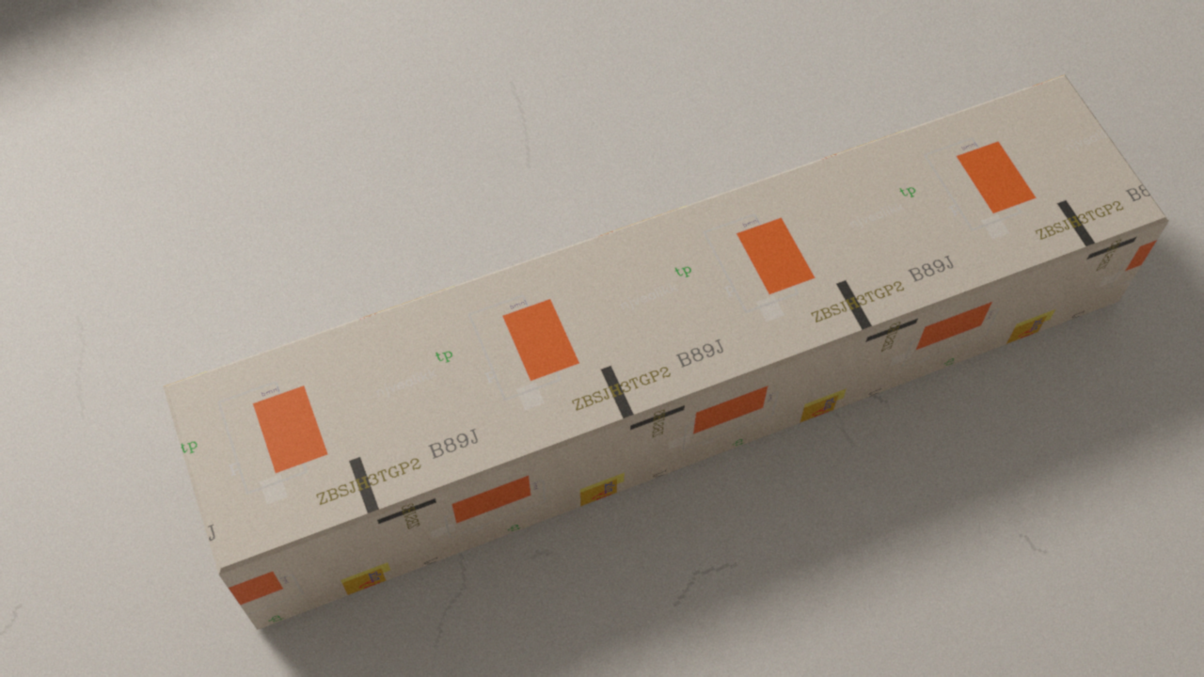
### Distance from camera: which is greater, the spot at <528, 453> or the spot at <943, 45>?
The spot at <943, 45>.

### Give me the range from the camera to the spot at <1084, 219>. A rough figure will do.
30 centimetres.

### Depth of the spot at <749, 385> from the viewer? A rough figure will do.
29 centimetres.

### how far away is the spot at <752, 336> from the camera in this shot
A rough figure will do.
29 centimetres.

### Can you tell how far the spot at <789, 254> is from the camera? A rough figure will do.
29 centimetres.

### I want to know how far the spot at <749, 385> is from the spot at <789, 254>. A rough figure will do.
3 centimetres.

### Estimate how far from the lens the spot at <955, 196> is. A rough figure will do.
30 centimetres.

